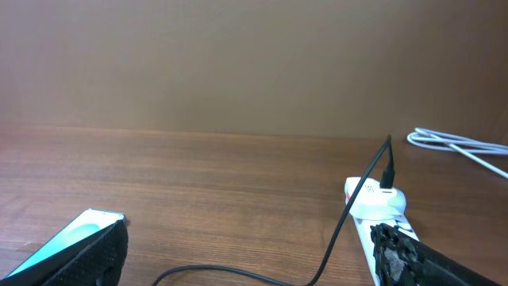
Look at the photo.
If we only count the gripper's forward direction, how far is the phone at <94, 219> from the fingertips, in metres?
0.207 m
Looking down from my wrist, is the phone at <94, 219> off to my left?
yes
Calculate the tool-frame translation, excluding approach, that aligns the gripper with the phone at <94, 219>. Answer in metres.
left by 0.221 m, down by 0.175 m
